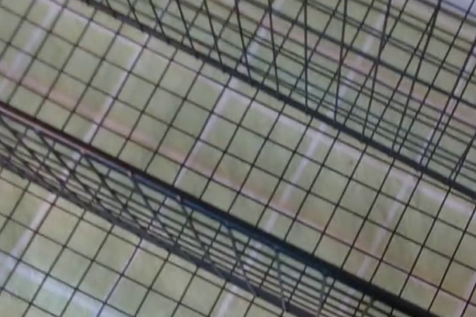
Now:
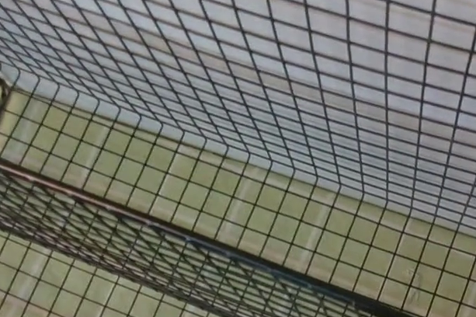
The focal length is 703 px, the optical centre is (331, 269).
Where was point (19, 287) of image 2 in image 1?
[0, 60]
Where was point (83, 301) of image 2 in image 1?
[80, 85]
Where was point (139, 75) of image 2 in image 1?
out of view
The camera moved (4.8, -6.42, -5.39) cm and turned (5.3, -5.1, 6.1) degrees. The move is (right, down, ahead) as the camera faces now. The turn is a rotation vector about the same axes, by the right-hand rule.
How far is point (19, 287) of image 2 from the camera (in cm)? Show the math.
In image 1: (0, 60)
Lens distortion: small
Corrected for the turn = (0, 60) rotated by (-5.3, 5.1, -6.1) degrees = (64, 166)
Parallax in y = 166 - 287 = -121 px
Pixels from centre = 166 - 269 = -103 px
Depth = (focal length · move down - pixels from centre · move ahead) / parallax = (703 · (-6.42) - (-103) · (-5.39)) / (-121) = (-4513.26 - 555.17) / (-121) = -5068.43 / (-121) = 41.9 cm
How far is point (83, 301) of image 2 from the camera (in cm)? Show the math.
In image 1: (80, 85)
Lens distortion: small
Corrected for the turn = (80, 85) rotated by (-5.3, 5.1, -6.1) degrees = (138, 180)
Parallax in y = 180 - 301 = -121 px
Pixels from centre = 180 - 269 = -89 px
Depth = (focal length · move down - pixels from centre · move ahead) / parallax = (703 · (-6.42) - (-89) · (-5.39)) / (-121) = (-4513.26 - 479.71) / (-121) = -4992.97 / (-121) = 41.3 cm
